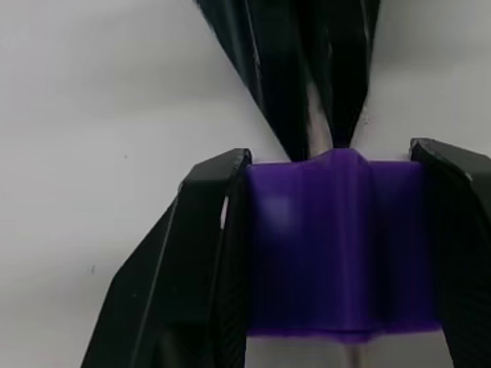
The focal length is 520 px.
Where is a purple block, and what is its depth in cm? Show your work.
Pixel: (335, 250)
Opposite edges: (344, 148), (344, 342)
Size in the image = 342 - 148 = 194 px
Actual size: about 2.9 cm
Depth = focal length * actual size / size in the image = 520 * 2.9 / 194 = 7.8 cm
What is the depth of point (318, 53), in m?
0.091
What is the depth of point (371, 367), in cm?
9.0
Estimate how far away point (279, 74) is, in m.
0.091
